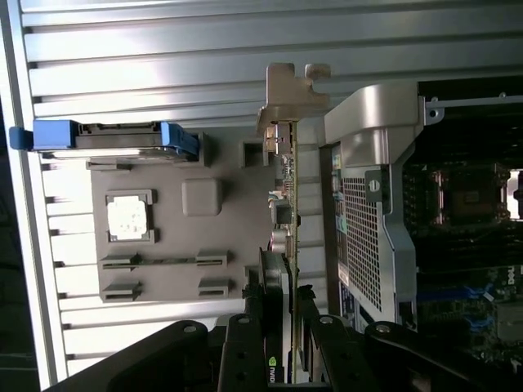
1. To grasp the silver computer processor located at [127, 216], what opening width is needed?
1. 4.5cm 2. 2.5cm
1
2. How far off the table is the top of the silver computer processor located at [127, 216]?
2.2cm
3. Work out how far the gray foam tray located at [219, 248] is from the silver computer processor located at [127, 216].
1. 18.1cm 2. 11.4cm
2
